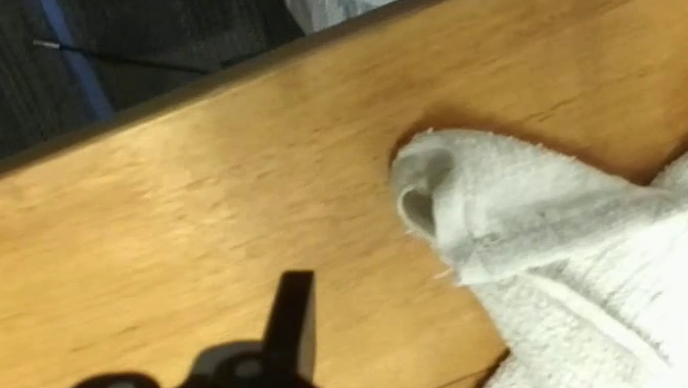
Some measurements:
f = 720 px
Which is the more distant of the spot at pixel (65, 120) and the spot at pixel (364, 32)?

The spot at pixel (65, 120) sits farther back.

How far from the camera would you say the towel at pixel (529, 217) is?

I'd say 239 mm.

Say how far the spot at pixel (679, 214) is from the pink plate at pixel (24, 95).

I don't see any pink plate in this image.

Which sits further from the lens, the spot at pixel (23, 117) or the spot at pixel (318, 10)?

The spot at pixel (23, 117) is further.

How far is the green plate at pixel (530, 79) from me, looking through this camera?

I don't see the green plate anywhere in the frame.

